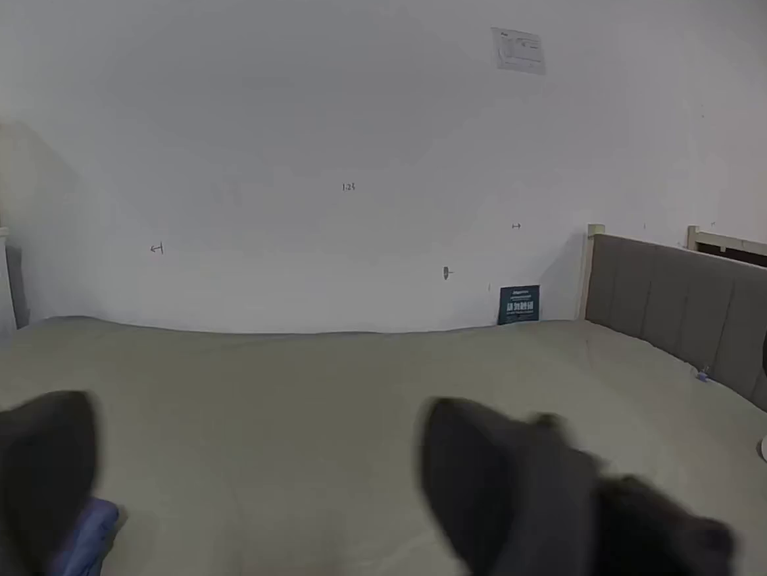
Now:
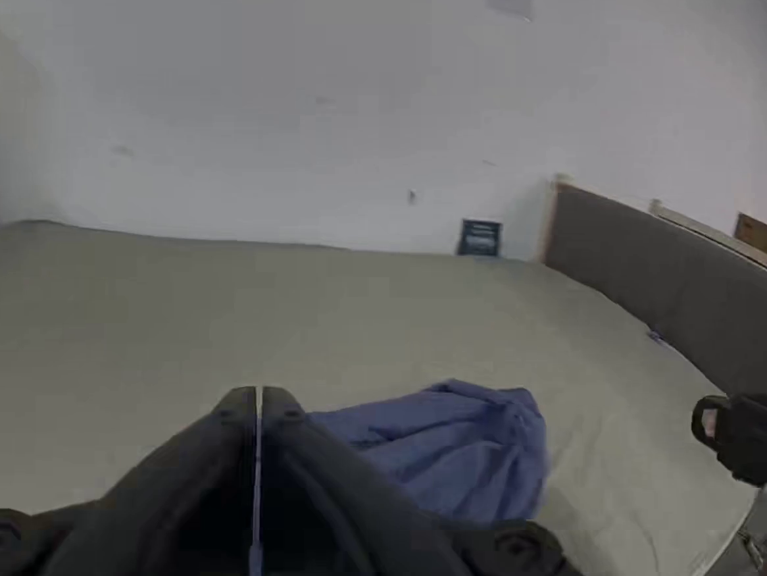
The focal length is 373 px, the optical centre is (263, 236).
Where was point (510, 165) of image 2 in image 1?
[541, 225]
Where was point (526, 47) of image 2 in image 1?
[542, 100]
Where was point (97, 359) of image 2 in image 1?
[134, 460]
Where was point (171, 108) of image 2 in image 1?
[201, 206]
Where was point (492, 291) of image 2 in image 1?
[534, 360]
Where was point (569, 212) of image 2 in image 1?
[605, 262]
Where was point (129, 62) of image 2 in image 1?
[158, 162]
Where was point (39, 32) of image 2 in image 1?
[69, 134]
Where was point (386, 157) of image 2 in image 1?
[416, 236]
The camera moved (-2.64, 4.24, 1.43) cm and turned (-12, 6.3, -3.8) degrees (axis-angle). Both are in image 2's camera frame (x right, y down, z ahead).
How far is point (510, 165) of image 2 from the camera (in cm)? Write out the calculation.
Same point in image 1: (541, 225)
Lens distortion: too large to triangulate
Depth by eye ≈ 116.2 cm
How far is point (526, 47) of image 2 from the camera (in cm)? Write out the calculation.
Same point in image 1: (542, 100)
Lens distortion: too large to triangulate
Depth by eye ≈ 102.2 cm
